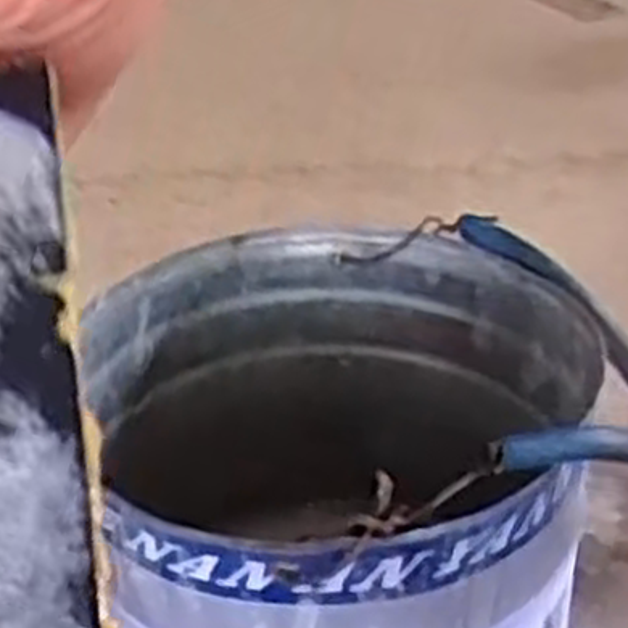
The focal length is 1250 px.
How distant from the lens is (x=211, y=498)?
2.617 feet

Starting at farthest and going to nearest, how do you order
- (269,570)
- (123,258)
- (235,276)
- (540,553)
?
(123,258) → (235,276) → (540,553) → (269,570)

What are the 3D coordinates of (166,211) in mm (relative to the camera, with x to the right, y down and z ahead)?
(-168, -116, 1418)

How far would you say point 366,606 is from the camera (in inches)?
20.65

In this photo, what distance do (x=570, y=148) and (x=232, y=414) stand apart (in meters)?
0.82

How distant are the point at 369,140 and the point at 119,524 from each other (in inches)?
40.91

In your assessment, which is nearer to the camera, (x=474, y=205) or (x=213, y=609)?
(x=213, y=609)

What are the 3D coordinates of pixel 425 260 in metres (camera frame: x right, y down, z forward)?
(0.062, -0.030, 0.713)

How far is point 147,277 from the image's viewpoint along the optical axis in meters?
0.68

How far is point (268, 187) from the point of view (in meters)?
1.48

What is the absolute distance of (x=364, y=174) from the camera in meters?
1.52

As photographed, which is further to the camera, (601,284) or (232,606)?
(601,284)

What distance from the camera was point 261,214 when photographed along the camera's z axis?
149.1 cm

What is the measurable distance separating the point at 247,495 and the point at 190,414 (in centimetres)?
7.5

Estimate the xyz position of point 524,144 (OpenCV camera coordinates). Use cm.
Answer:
(24.4, -19.7, 149.0)

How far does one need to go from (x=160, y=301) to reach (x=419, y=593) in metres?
0.25

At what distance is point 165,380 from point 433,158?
871mm

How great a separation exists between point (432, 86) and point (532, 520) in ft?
3.31

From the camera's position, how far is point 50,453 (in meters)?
0.11

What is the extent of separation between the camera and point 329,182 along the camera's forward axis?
59.83 inches

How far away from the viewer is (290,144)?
4.822 feet

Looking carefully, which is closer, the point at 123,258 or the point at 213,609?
the point at 213,609

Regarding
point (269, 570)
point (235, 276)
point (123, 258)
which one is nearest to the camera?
point (269, 570)
